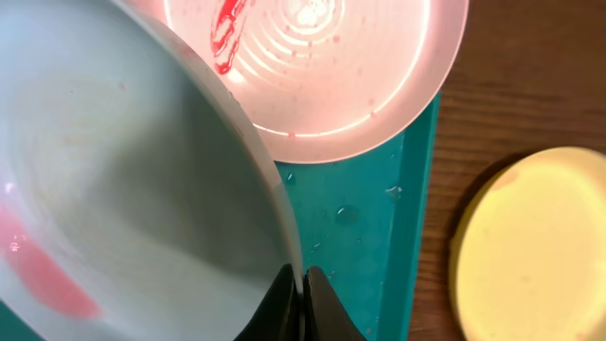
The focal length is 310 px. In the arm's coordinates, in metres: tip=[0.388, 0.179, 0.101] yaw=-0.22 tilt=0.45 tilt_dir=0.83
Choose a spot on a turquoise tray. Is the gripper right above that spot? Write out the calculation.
Turquoise tray: pixel (358, 195)
Going straight down, the gripper lands at: (263, 217)
Gap right in the picture ~ 0.064 m
Gap up in the picture ~ 0.013 m
Picture right, in the arm's axes = (cos(yaw), sin(yaw)) = (cos(-0.22), sin(-0.22)) = (0.976, -0.218)
Picture up, in the arm's axes = (-sin(yaw), cos(yaw)) = (0.218, 0.976)
Move = gap right * picture right + gap up * picture up = 0.064 * (0.976, -0.218) + 0.013 * (0.218, 0.976) = (0.065, -0.001) m
Target = tip + move = (0.388, 0.179) + (0.065, -0.001) = (0.453, 0.178) m
Length of the move = sqrt(0.065**2 + (-0.001)**2) = 0.065 m
Lined up (within 0.02 m)? 0.065 >= 0.02, so no
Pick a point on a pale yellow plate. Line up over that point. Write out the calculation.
Pale yellow plate: pixel (528, 255)
Going straight down, the gripper lands at: (263, 217)
Gap right in the picture ~ 0.208 m
Gap up in the picture ~ -0.038 m
Picture right, in the arm's axes = (cos(yaw), sin(yaw)) = (cos(-0.22), sin(-0.22)) = (0.976, -0.218)
Picture up, in the arm's axes = (-sin(yaw), cos(yaw)) = (0.218, 0.976)
Move = gap right * picture right + gap up * picture up = 0.208 * (0.976, -0.218) + (-0.038) * (0.218, 0.976) = (0.195, -0.082) m
Target = tip + move = (0.388, 0.179) + (0.195, -0.082) = (0.583, 0.097) m
Length of the move = sqrt(0.195**2 + (-0.082)**2) = 0.212 m
Lined up before the move (within 0.02 m)? 0.212 >= 0.02, so no
